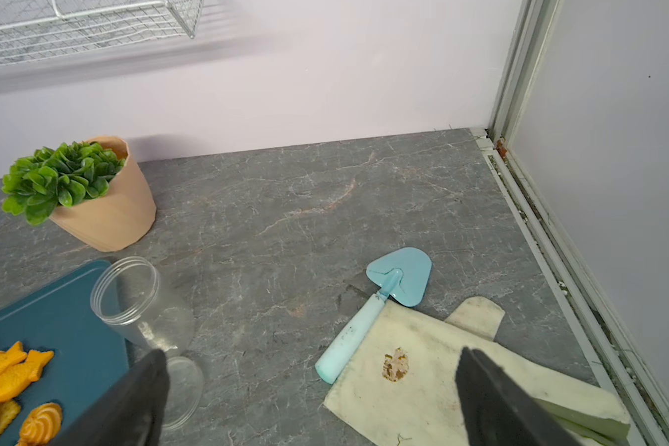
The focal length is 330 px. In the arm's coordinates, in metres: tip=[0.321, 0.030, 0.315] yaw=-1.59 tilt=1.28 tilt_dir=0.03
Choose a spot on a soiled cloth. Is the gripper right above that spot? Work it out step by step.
Soiled cloth: at (425, 388)
Where the gripper would land: below the picture
Error right in the picture: about 0.077 m
Error up in the picture: about 0.084 m
Picture right, in the arm's axes = (cos(yaw), sin(yaw)) = (cos(-1.59), sin(-1.59)) = (-0.019, -1.000)
Picture up, in the arm's axes = (-sin(yaw), cos(yaw)) = (1.000, -0.019)
Move = error right * picture right + error up * picture up = 0.077 * (-0.019, -1.000) + 0.084 * (1.000, -0.019) = (0.083, -0.079) m
New position = tip + move = (0.321, 0.030) + (0.083, -0.079) = (0.404, -0.049) m
Length of the move = sqrt(0.083^2 + (-0.079)^2) = 0.115 m
Lined up (within 0.02 m)? 0.115 >= 0.02, so no
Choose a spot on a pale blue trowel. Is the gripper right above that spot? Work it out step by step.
Pale blue trowel: at (374, 314)
Where the gripper would land: below the picture
Error right in the picture: about 0.033 m
Error up in the picture: about 0.151 m
Picture right, in the arm's axes = (cos(yaw), sin(yaw)) = (cos(-1.59), sin(-1.59)) = (-0.019, -1.000)
Picture up, in the arm's axes = (-sin(yaw), cos(yaw)) = (1.000, -0.019)
Move = error right * picture right + error up * picture up = 0.033 * (-0.019, -1.000) + 0.151 * (1.000, -0.019) = (0.150, -0.036) m
New position = tip + move = (0.321, 0.030) + (0.150, -0.036) = (0.471, -0.006) m
Length of the move = sqrt(0.150^2 + (-0.036)^2) = 0.154 m
Lined up (within 0.02 m)? 0.154 >= 0.02, so no
